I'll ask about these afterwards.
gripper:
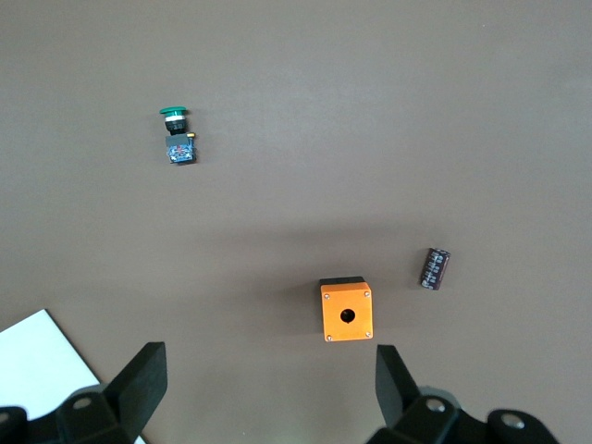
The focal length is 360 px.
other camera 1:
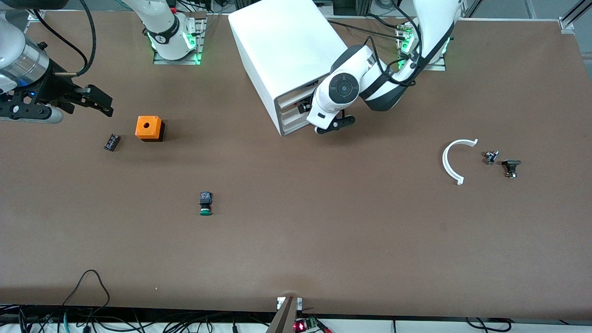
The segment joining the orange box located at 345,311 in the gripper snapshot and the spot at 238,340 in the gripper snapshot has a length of eight inches.
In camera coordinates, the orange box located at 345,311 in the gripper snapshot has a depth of twenty-one inches.
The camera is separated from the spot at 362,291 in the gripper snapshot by twenty inches.
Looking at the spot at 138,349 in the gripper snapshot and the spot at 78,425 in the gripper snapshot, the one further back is the spot at 138,349 in the gripper snapshot.
